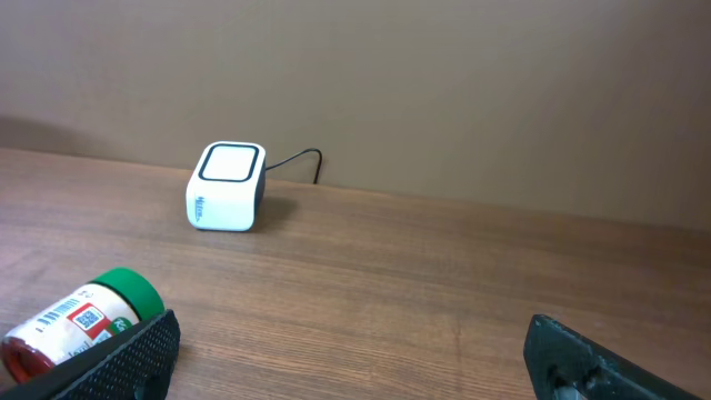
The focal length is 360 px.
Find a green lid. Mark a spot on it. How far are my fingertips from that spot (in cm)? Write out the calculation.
Where the fingertips would meet: at (351, 331), depth ~ 9.5 cm
Green lid: at (122, 279), depth ~ 28.7 cm
Ahead = object depth - fingertip depth = 28.7 - 9.5 = 19.2 cm
Right of the fingertips ~ -18.3 cm
Down from the fingertips ~ 3.0 cm
Straight-line distance = sqrt(ahead**2 + right**2 + down**2) = sqrt(19.2**2 + (-18.3)**2 + 3.0**2) = 26.7 cm
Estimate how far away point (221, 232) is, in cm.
48.0
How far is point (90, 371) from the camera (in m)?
0.064
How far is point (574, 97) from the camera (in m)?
0.531
